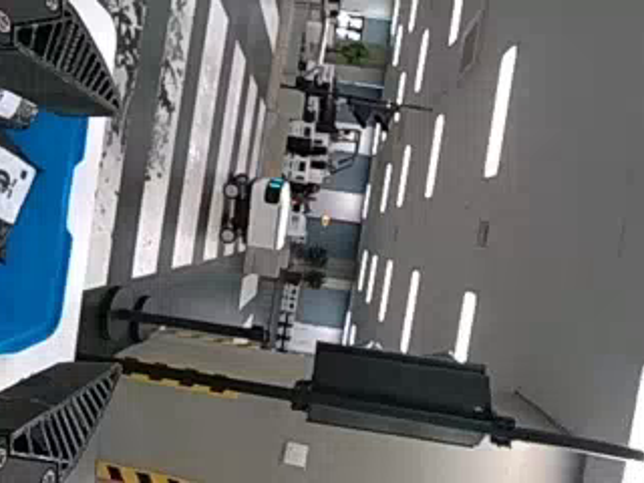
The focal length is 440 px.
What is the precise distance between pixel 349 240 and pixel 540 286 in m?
9.19

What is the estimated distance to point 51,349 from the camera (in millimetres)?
602

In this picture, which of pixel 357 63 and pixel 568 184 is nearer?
pixel 568 184

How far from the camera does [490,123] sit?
4.87 meters

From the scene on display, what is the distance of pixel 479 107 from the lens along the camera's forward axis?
531.4 centimetres

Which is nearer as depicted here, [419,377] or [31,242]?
[31,242]

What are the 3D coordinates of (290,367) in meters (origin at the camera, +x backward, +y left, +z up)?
(-2.911, 0.215, -0.843)

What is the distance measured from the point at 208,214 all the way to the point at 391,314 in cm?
464.5

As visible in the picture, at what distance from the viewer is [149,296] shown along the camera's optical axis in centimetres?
298.8

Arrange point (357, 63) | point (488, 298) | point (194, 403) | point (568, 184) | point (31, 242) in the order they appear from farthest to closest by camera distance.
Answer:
point (357, 63) > point (488, 298) > point (568, 184) > point (194, 403) > point (31, 242)

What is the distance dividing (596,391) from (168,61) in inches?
121.36

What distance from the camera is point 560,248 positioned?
10.094ft

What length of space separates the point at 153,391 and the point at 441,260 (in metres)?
4.20

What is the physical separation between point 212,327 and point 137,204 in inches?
34.06

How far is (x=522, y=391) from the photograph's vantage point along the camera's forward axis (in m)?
3.26

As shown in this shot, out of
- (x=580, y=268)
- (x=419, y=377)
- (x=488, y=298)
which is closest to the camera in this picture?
(x=419, y=377)

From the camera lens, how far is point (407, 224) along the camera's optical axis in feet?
26.85

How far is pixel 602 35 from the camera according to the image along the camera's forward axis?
3.04 metres

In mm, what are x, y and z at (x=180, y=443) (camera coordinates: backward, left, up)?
(-2454, 826, -1178)

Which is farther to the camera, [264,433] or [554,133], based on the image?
[554,133]

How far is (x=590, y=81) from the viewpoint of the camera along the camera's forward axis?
120.80 inches

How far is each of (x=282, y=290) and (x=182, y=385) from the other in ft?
32.72

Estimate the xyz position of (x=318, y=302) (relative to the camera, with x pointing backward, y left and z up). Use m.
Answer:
(-12.484, 0.120, -1.752)
